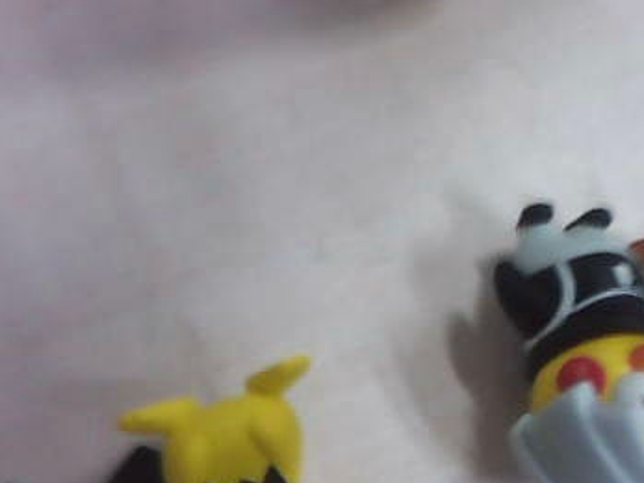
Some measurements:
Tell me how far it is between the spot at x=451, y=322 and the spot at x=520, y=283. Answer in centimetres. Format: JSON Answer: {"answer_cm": 2.0}
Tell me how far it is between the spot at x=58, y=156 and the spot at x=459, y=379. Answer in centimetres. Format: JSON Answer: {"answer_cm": 9.5}
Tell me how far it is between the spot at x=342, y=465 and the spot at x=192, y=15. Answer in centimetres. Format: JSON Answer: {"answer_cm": 10.5}
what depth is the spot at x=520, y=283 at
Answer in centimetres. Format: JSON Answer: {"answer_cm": 16.4}
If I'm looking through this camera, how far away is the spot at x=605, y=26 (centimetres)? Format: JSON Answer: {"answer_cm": 20.5}
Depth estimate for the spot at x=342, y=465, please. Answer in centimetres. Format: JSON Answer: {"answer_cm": 16.8}
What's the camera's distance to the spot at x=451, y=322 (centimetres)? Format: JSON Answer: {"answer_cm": 17.8}
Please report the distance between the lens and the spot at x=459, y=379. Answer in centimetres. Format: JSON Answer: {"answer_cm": 17.5}
